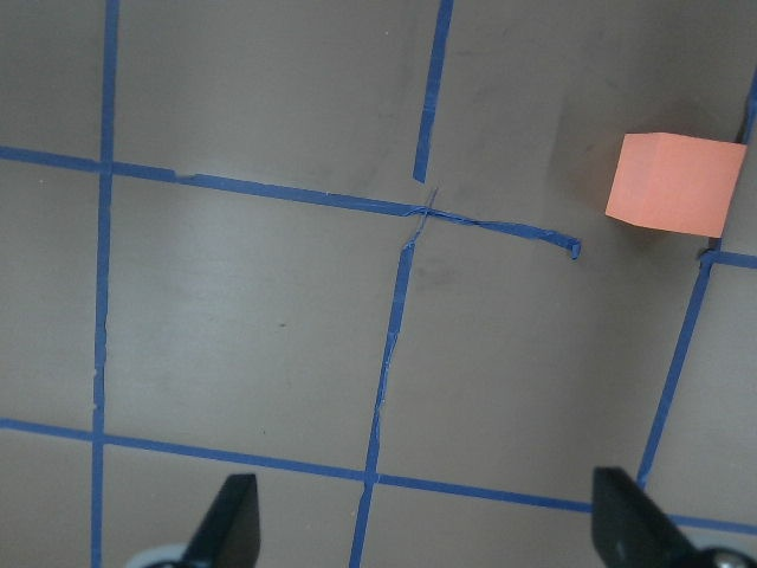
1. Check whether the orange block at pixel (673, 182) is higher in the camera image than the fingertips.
yes
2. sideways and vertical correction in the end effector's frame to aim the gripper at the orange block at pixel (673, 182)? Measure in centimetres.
right 18.0 / up 10.4
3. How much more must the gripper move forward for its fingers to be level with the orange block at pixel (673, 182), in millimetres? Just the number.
217
